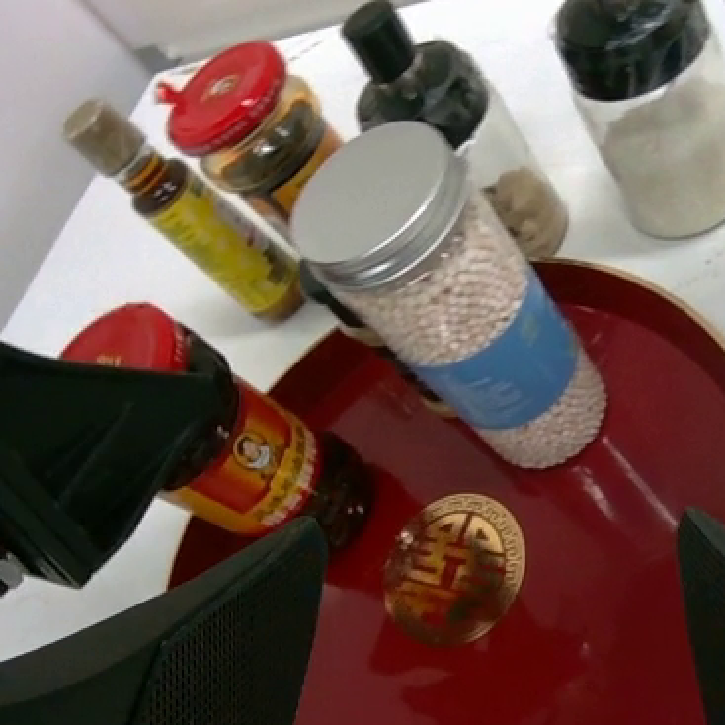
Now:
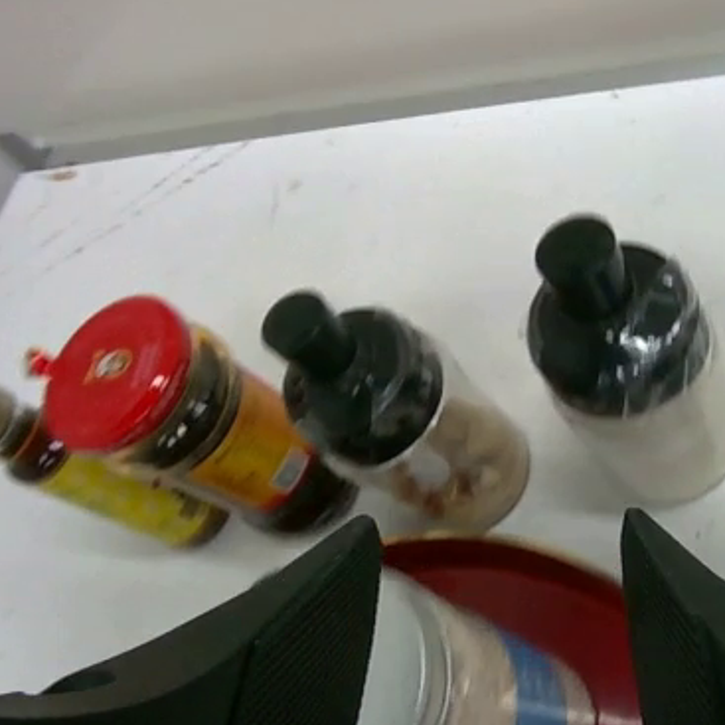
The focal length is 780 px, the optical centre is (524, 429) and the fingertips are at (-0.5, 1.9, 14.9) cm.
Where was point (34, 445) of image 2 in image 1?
[154, 184]
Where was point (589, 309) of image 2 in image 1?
out of view
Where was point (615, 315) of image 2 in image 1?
out of view
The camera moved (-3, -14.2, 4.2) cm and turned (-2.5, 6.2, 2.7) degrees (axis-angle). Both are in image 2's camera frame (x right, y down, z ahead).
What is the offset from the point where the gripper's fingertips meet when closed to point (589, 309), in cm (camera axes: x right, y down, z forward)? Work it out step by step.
In image 1: out of view, so can't triangulate
Estimated depth ≈ 23.4 cm
Right of the camera = (x − centre x) × depth / focal length = (589 − 524) × 23.4 / 780 = 1.9 cm
Down from the camera = (y − centre y) × depth / focal length = (309 − 429) × 23.4 / 780 = -3.6 cm
From the fingertips = (right, down, depth) − fingertips = (1.9, -3.6, 23.4) − (-0.5, 1.9, 14.9) = (2.4, -5.5, 8.5) cm
Is that point where the fingertips would close? no
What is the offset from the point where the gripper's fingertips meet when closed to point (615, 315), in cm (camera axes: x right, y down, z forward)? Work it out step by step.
In image 1: out of view, so can't triangulate
Estimated depth ≈ 23.9 cm
Right of the camera = (x − centre x) × depth / focal length = (615 − 524) × 23.9 / 780 = 2.8 cm
Down from the camera = (y − centre y) × depth / focal length = (315 − 429) × 23.9 / 780 = -3.5 cm
From the fingertips = (right, down, depth) − fingertips = (2.8, -3.5, 23.9) − (-0.5, 1.9, 14.9) = (3.3, -5.4, 9.0) cm
Is that point where the fingertips would close? no
